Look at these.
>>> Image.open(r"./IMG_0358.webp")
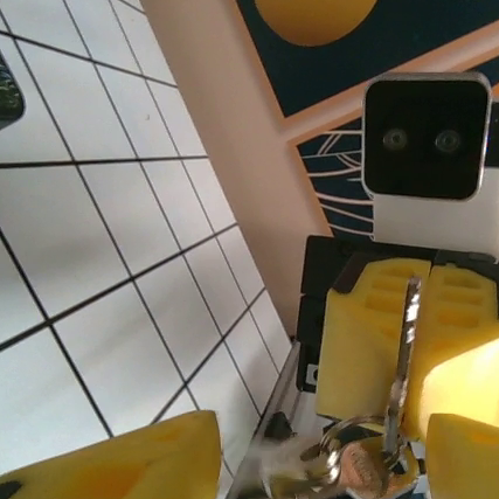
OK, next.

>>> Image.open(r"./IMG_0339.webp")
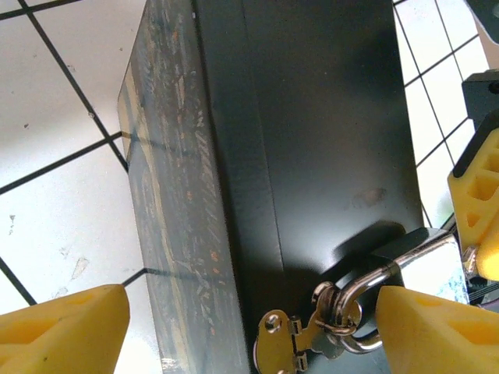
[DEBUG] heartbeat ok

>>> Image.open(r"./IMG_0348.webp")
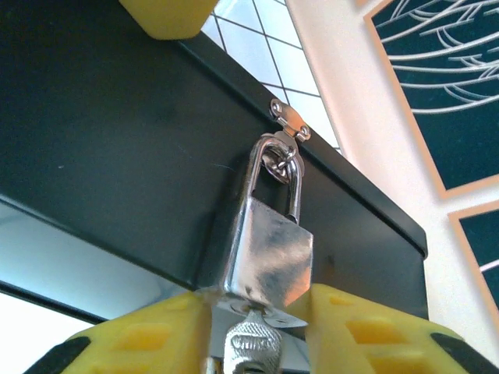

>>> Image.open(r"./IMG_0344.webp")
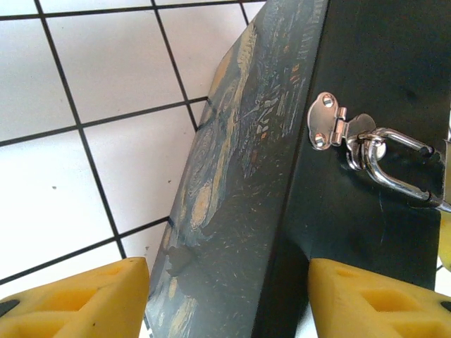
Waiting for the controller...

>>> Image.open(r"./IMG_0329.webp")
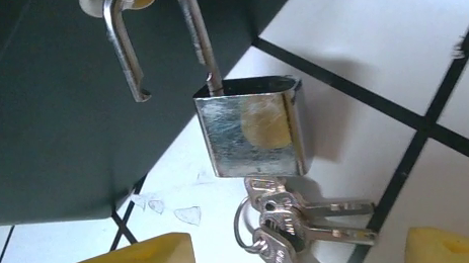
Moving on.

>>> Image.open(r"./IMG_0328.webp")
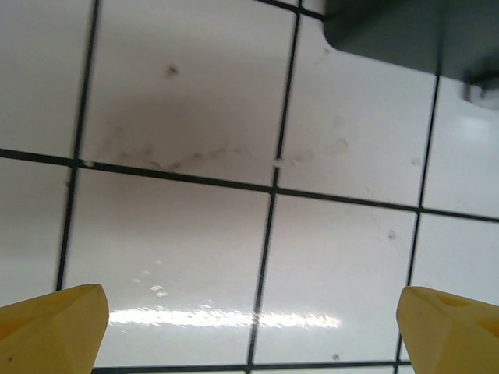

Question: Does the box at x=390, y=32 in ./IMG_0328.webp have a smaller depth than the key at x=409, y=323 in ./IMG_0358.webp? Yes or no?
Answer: No.

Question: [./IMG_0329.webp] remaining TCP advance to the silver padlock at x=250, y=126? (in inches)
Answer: 1.0

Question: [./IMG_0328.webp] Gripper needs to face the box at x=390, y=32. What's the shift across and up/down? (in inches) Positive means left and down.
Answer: (-2.6, -2.9)

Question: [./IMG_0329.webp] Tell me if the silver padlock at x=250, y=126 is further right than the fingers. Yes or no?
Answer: No.

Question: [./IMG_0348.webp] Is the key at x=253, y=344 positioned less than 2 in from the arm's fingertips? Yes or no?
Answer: Yes.

